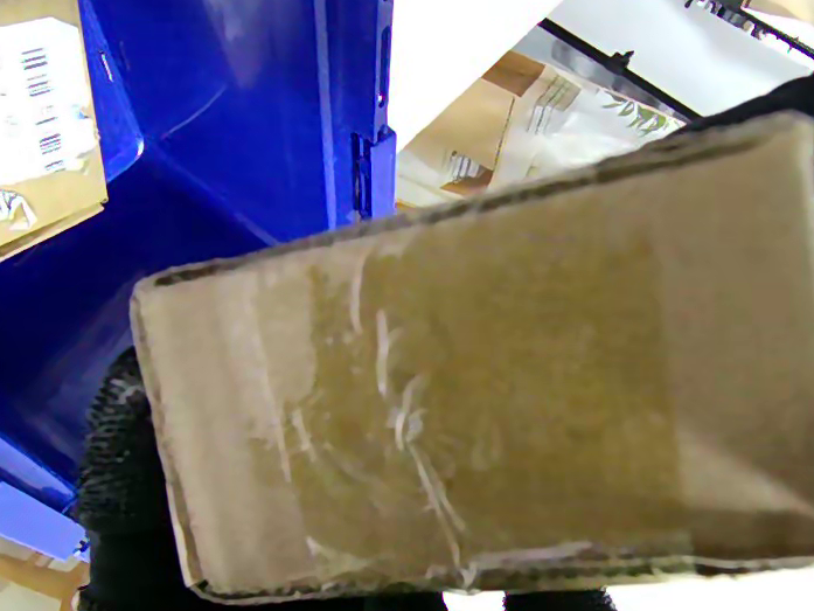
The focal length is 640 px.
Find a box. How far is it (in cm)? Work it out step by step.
Position in the image: (498, 391)
Opposite edges: (470, 199), (528, 588)
Apparent size = √((528 − 470)² + (588 − 199)²) = 393 px
Actual size ≈ 4.7 cm
Distance from the camera = focal length × actual size / apparent size = 640 × 4.7 / 393 = 7.7 cm
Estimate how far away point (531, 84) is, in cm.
124.5
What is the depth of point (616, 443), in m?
0.072
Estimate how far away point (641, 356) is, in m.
0.070
